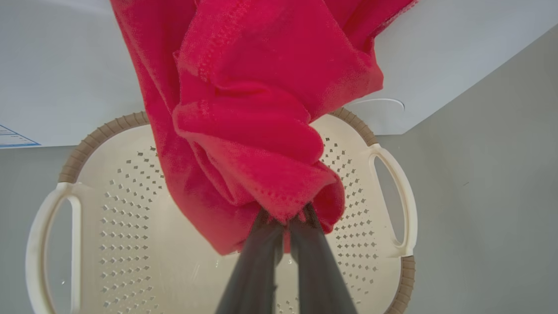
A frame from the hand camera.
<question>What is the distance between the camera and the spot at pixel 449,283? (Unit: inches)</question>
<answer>13.4in.</answer>
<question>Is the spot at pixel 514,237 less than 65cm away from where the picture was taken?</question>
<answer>Yes.</answer>
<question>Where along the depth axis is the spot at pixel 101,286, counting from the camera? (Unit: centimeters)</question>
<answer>22.3cm.</answer>
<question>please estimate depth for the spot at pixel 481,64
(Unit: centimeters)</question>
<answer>22.7cm.</answer>
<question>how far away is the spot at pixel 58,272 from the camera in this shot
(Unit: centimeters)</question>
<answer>28.4cm.</answer>
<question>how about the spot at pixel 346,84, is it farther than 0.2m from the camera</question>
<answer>No.</answer>
